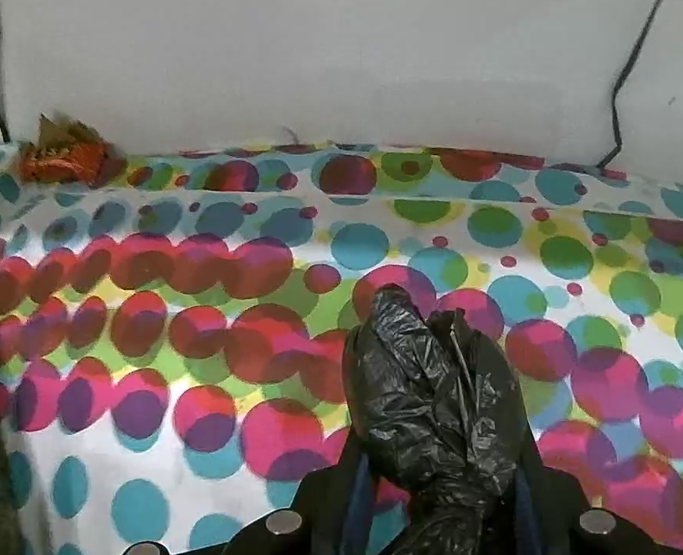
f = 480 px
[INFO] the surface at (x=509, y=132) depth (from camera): 21.8 centimeters
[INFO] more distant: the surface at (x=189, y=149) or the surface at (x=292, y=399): The surface at (x=189, y=149)
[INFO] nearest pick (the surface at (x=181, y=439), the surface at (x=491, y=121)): The surface at (x=181, y=439)
